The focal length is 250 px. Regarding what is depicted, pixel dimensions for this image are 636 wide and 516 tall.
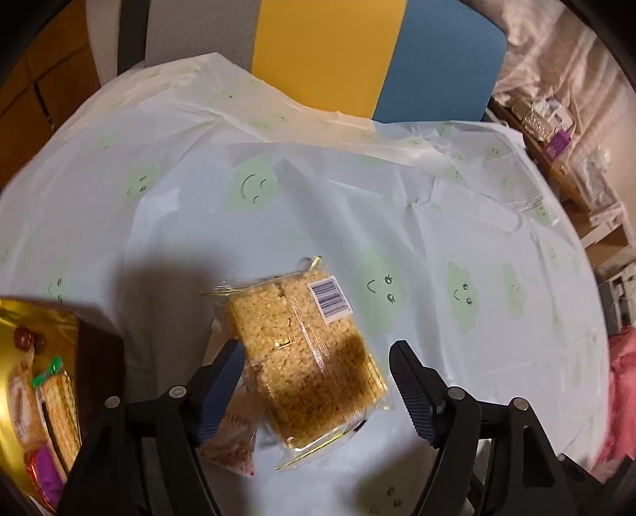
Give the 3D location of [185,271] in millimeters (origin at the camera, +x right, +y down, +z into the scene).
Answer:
(-92, -3, 155)

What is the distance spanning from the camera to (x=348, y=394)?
0.124 meters

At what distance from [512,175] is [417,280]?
56.0cm

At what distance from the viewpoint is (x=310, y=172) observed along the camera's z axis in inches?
8.34

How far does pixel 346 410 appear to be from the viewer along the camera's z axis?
0.120 m

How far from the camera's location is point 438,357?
171 millimetres

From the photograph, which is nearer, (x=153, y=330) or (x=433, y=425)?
(x=433, y=425)

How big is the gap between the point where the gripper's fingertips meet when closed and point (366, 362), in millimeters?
35

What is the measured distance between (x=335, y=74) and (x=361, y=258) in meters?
0.637

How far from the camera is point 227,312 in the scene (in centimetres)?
12.7

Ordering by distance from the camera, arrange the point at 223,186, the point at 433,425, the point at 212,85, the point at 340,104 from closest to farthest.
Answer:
the point at 433,425 < the point at 223,186 < the point at 212,85 < the point at 340,104

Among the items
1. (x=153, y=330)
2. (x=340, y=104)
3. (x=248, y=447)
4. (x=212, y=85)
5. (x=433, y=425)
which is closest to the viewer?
(x=433, y=425)

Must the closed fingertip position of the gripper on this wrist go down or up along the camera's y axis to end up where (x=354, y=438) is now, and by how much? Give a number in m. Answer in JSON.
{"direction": "down", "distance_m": 0.073}

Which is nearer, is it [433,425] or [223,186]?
[433,425]

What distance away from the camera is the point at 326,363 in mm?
128

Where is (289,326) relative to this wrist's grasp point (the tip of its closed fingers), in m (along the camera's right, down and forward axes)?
(-0.014, -0.008, 0.000)

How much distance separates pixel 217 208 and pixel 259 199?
0.036 metres

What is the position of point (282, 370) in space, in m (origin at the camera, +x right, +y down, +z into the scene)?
(-0.017, 0.048, 0.118)

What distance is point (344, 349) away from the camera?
13.5 cm

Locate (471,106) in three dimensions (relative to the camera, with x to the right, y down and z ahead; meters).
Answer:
(0.499, -0.549, 0.526)

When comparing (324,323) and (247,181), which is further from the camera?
(247,181)

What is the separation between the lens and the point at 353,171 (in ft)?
0.752

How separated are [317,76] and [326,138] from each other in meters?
0.248

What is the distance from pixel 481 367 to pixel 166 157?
367 millimetres

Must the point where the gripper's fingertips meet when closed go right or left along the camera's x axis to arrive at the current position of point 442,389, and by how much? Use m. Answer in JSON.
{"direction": "right", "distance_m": 0.045}

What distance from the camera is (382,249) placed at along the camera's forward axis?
198 mm

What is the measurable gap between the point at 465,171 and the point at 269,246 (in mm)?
574
